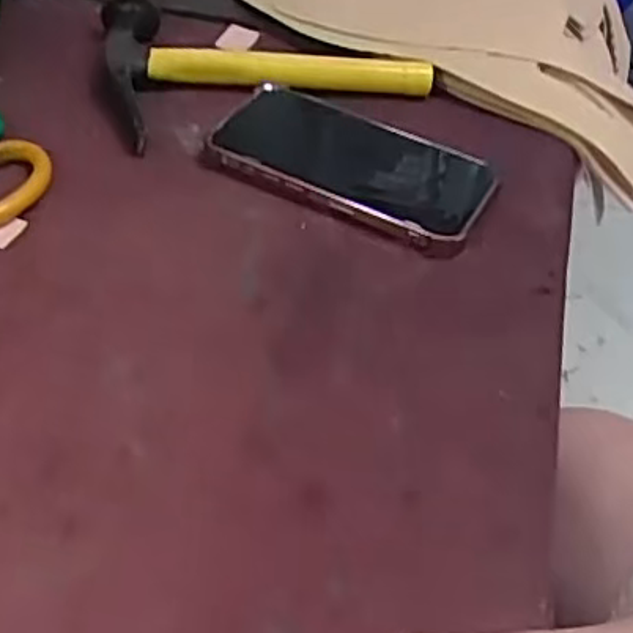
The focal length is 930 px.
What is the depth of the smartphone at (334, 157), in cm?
50.2
